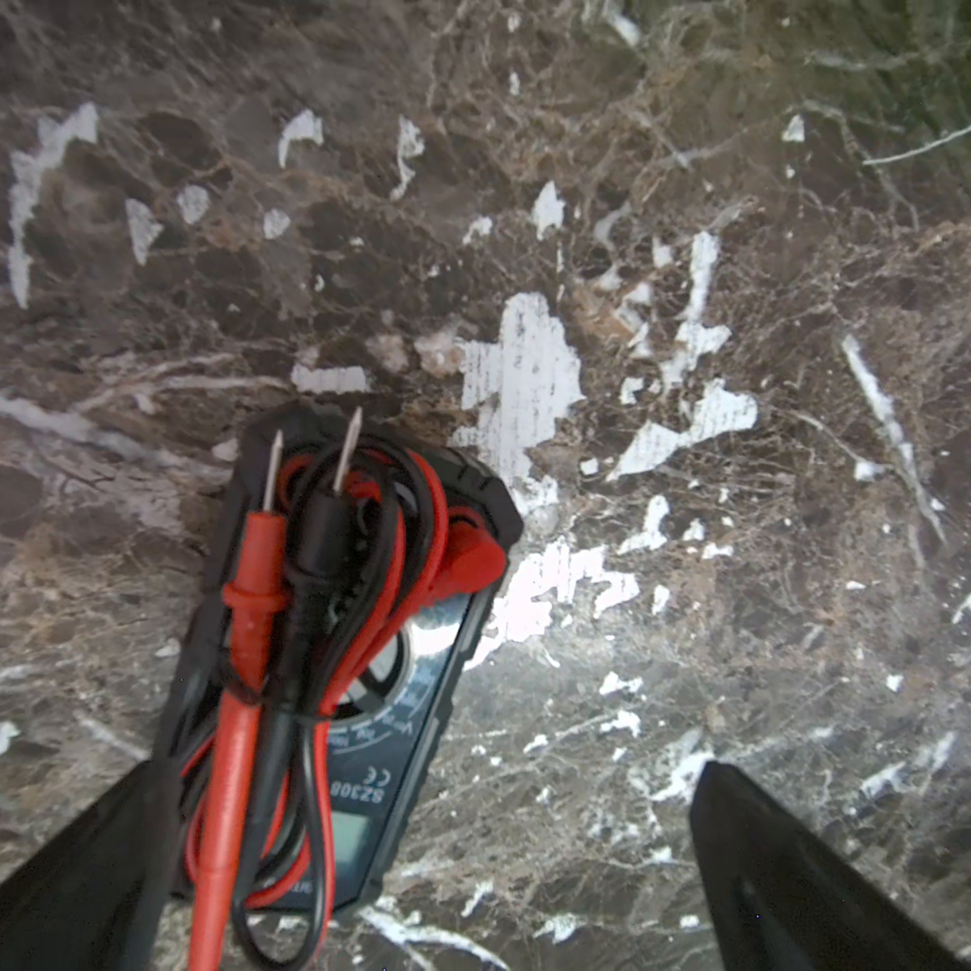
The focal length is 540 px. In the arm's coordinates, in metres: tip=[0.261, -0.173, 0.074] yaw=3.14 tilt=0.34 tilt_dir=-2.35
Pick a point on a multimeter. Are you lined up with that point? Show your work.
Multimeter: at (349, 756)
Where the gripper would land: (400, 681)
Offset right in the image ≈ -0.012 m
Offset up in the image ≈ -0.018 m
Image right, in the arm's axes = (cos(yaw), sin(yaw)) = (cos(3.14), sin(3.14)) = (-1.000, 0.002)
Image up, in the arm's axes = (-sin(yaw), cos(yaw)) = (-0.002, -1.000)
Move = offset right * image right + offset up * image up = -0.012 * (-1.000, 0.002) + (-0.018) * (-0.002, -1.000) = (0.012, 0.018) m
New position = tip + move = (0.261, -0.173) + (0.012, 0.018) = (0.273, -0.155) m
Distance to move = sqrt(0.012^2 + 0.018^2) = 0.022 m
Lined up (within 0.02 m)? 0.022 >= 0.02, so no
